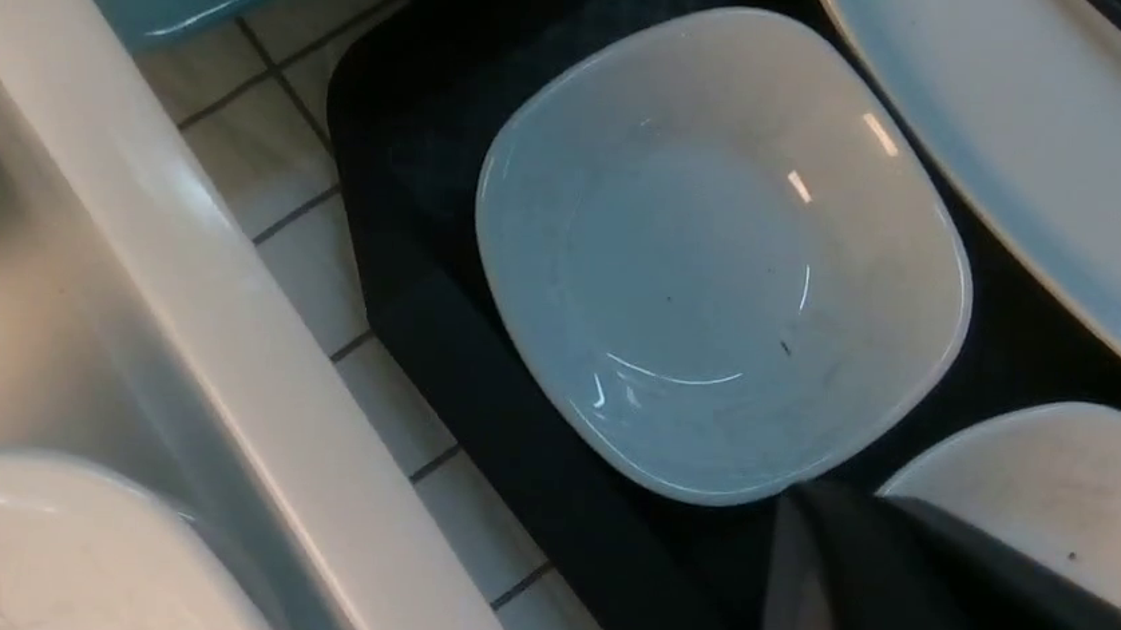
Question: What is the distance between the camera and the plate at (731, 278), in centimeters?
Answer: Roughly 34.6 cm

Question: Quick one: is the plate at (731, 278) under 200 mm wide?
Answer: Yes

